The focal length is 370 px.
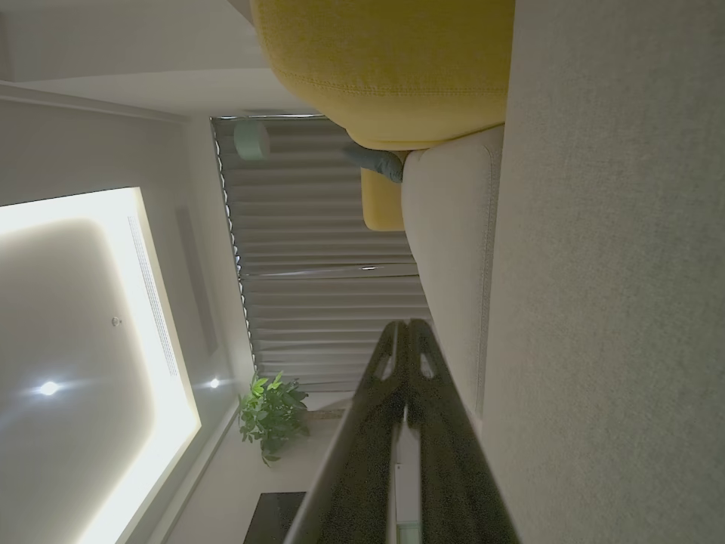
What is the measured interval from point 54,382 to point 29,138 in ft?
4.524

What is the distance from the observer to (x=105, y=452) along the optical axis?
103.89 inches

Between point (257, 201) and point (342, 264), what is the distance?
1056 mm

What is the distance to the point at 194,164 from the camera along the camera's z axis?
390.2 centimetres

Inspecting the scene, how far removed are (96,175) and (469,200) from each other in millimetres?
2900

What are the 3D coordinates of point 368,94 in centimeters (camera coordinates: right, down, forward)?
(1.0, -23.8, 52.1)

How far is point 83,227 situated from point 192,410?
74.86 inches

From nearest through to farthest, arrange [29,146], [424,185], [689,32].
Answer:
[689,32] < [424,185] < [29,146]

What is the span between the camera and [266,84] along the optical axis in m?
2.133

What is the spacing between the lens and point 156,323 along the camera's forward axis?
325.4 cm

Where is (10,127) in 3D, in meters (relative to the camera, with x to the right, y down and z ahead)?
(-1.821, -0.747, 2.103)

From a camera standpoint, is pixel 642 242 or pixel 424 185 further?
pixel 424 185

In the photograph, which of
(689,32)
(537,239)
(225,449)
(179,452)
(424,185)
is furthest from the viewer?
(225,449)

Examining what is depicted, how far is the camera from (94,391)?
260.6 cm

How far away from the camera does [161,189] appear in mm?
3460

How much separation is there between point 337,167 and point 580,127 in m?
3.751

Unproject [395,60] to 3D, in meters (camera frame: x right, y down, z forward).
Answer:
(0.042, -0.265, 0.487)

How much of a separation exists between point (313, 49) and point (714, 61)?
462 mm

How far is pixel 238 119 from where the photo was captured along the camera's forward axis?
3373mm

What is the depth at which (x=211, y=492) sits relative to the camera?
10.608ft

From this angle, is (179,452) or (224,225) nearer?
(179,452)

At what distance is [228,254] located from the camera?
413.4cm

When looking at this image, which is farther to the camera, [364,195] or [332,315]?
[332,315]
